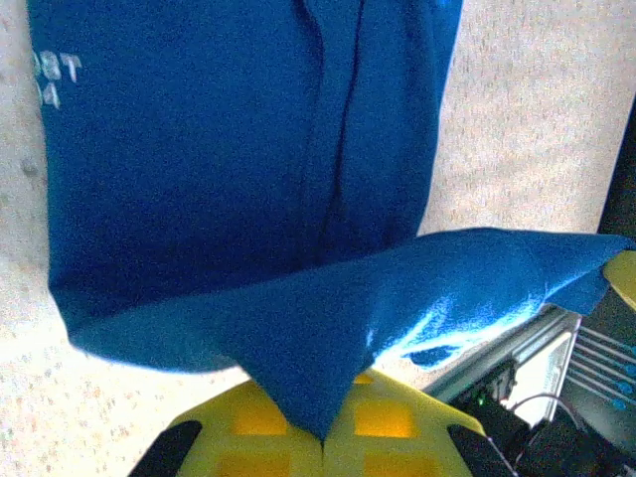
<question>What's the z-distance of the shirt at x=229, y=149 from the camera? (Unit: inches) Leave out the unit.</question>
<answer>7.7</answer>
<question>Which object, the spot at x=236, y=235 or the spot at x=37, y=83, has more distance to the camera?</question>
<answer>spot at x=236, y=235</answer>
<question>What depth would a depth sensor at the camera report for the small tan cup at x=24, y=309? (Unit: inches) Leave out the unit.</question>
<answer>not in this picture</answer>
